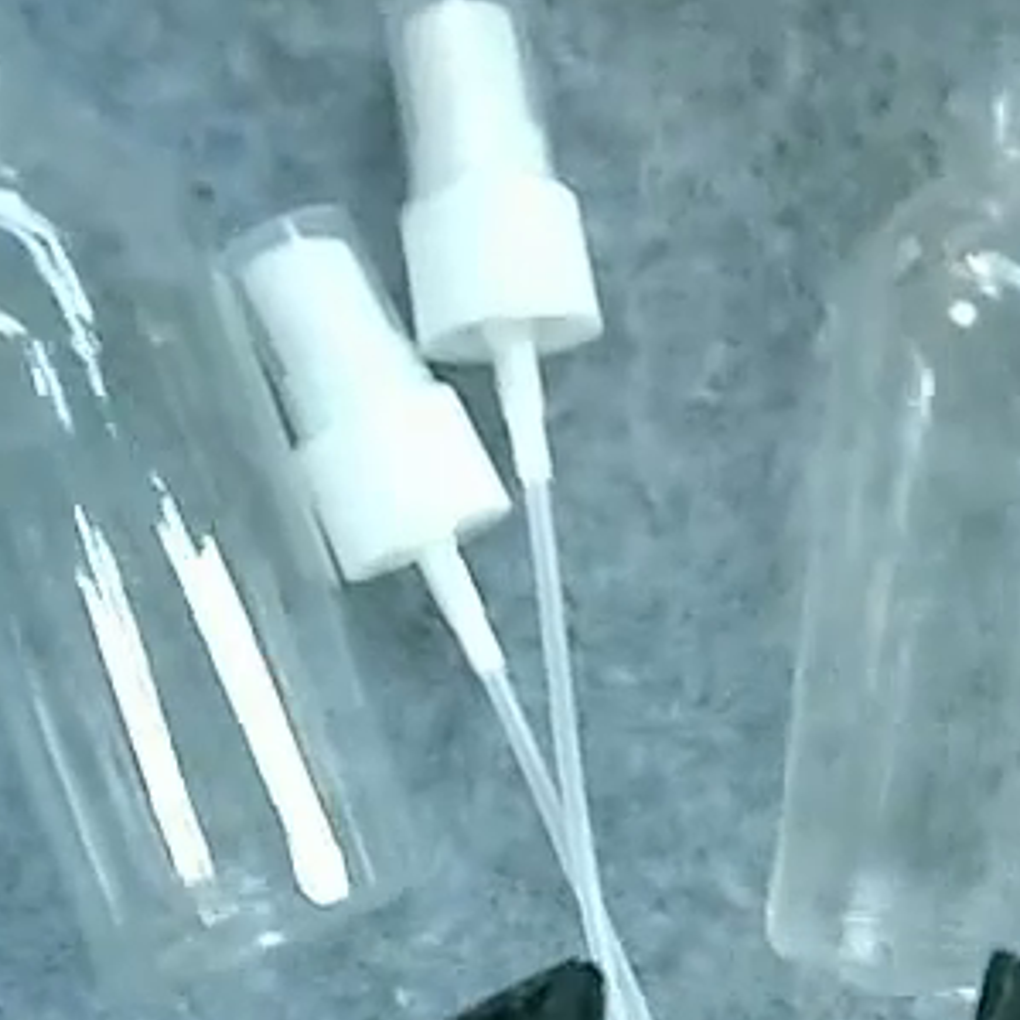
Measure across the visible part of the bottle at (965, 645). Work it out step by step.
Real size: about 12.7 cm
Opposite edges: (938, 988), (1012, 63)
Apparent size = sqrt((1012 - 938)^2 + (988 - 63)^2) = 928 px
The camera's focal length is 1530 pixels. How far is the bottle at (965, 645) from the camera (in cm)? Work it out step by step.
Distance from the camera = focal length * real size / apparent size = 1530 * 12.7 / 928 = 20.9 cm
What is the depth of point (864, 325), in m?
0.208
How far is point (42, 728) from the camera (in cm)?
20.0
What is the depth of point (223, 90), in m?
0.197
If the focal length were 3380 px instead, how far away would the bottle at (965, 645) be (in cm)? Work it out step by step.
Distance from the camera = focal length * real size / apparent size = 3380 * 12.7 / 928 = 46.3 cm
